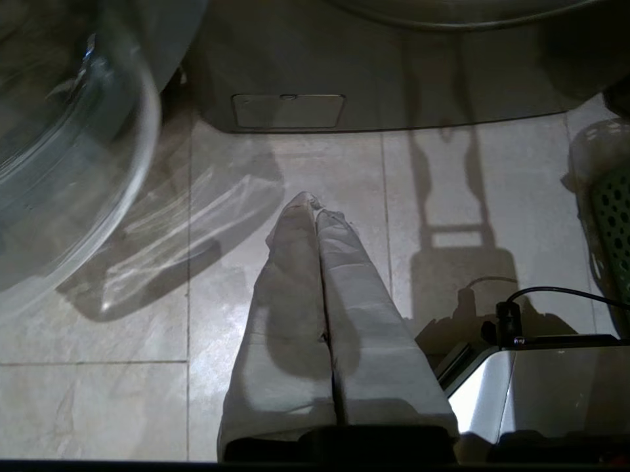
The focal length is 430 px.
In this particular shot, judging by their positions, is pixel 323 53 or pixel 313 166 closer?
pixel 323 53

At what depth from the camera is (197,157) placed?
759 millimetres

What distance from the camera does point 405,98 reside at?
667mm

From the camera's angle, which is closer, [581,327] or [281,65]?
[281,65]

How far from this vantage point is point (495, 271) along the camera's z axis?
764mm

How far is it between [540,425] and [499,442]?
0.05m

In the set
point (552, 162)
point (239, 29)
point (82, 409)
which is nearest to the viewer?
point (239, 29)

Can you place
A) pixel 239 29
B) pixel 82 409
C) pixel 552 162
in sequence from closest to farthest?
pixel 239 29 → pixel 82 409 → pixel 552 162

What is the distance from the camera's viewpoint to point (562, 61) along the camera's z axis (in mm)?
611

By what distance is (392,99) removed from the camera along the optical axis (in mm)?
667

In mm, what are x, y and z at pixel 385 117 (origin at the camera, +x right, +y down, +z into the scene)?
(115, -196, 723)

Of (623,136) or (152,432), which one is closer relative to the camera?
(152,432)

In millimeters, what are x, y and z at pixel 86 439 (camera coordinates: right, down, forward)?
(-375, 335, 663)

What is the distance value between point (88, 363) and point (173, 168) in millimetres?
365

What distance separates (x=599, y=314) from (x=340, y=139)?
0.53 meters

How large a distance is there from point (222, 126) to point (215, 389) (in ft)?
1.47

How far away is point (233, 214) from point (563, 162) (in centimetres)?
59.8

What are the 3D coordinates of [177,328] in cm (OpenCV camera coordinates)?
(-23.3, 15.8, 70.6)

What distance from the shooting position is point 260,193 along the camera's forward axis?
758 mm

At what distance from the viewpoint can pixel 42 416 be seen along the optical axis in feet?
2.18

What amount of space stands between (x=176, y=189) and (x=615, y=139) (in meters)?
0.79

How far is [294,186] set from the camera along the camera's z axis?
2.513 ft

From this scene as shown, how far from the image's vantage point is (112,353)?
0.69m
